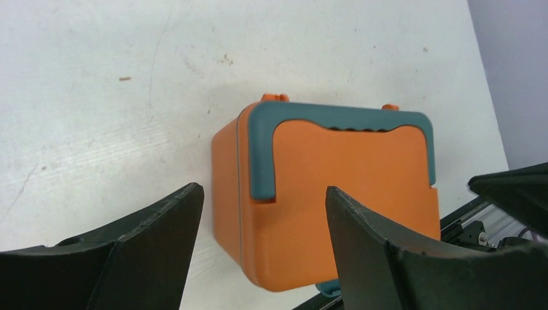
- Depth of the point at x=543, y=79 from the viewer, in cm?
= 56.4
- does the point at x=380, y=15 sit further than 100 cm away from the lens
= no
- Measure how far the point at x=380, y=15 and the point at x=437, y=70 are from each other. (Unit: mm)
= 166
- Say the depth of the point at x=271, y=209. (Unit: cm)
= 21.2
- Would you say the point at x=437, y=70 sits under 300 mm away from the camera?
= no
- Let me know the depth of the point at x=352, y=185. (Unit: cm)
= 24.5
